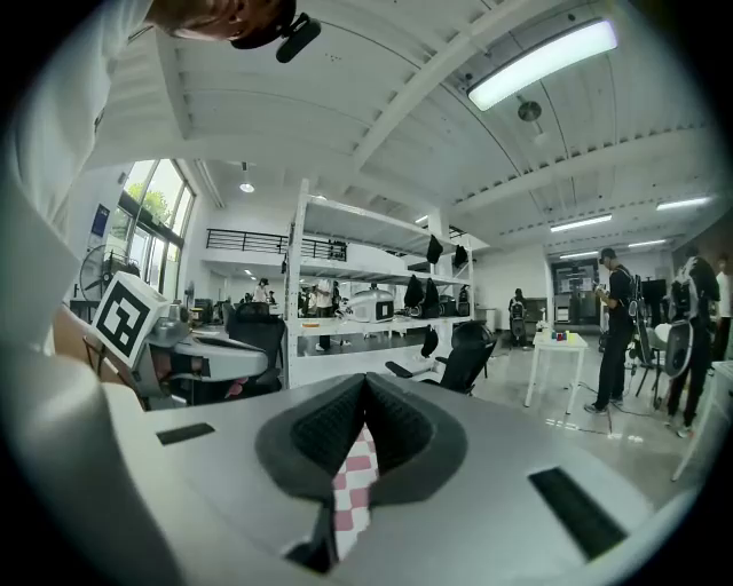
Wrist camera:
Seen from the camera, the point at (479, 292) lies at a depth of 470 cm.
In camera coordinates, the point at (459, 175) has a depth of 192 cm.
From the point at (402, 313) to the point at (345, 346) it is 190 cm.
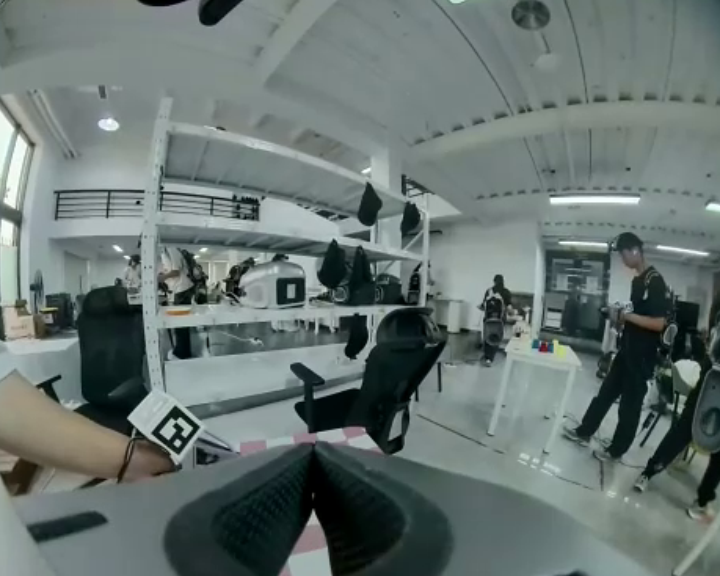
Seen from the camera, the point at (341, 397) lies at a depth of 140 cm.
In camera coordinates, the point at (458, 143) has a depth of 237 cm.
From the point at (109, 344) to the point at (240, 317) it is 84 cm.
